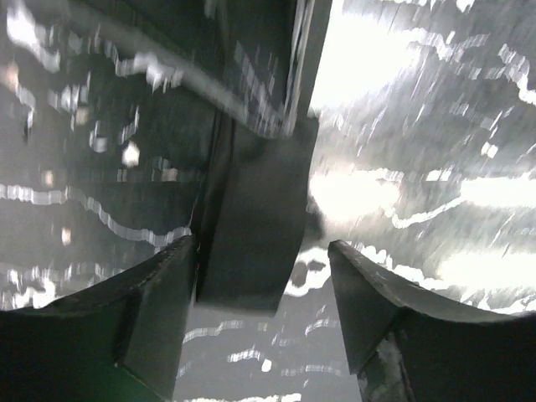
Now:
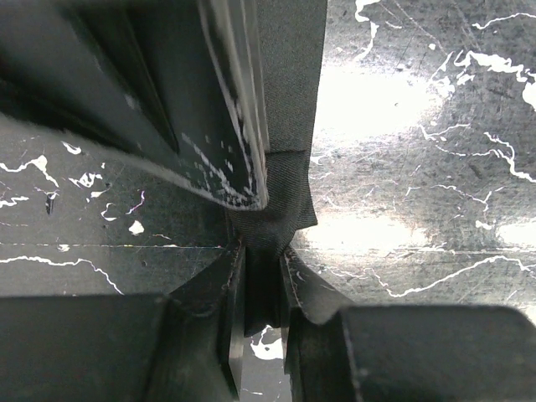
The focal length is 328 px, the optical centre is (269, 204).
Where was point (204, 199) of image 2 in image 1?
[206, 122]
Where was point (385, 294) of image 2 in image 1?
[392, 220]
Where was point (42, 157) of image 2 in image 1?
[11, 71]
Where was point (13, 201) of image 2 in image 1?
out of view
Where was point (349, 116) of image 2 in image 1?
[363, 26]
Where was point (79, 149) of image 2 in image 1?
[57, 62]
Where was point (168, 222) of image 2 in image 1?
[167, 148]
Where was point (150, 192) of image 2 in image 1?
[145, 111]
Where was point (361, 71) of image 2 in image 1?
out of view
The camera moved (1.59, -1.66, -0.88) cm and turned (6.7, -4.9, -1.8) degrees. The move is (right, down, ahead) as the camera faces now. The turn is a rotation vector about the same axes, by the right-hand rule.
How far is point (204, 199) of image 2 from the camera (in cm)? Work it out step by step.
In image 1: (206, 122)
Lens distortion: small
With the camera's turn undone = (206, 122) rotated by (-6.7, 4.9, 1.8) degrees = (238, 161)
Disparity in y = 161 - 199 = -38 px
Pixels from centre = 161 - 204 = -43 px
Depth = (focal length * move down - pixels from centre * move ahead) / disparity = (328 * (-1.66) - (-43) * (-0.88)) / (-38) = (-544.48 - 37.84) / (-38) = -582.32 / (-38) = 15.3 cm
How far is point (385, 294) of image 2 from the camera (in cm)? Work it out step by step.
In image 1: (392, 220)
Lens distortion: small
With the camera's turn undone = (392, 220) rotated by (-6.7, 4.9, 1.8) degrees = (426, 265)
Disparity in x = 426 - 385 = 41 px
Pixels from centre = 426 - 269 = 157 px
Depth = (focal length * move right - pixels from centre * move ahead) / disparity = (328 * 1.59 - 157 * (-0.88)) / 41 = (521.52 - (-138.16)) / 41 = 659.68 / 41 = 16.1 cm
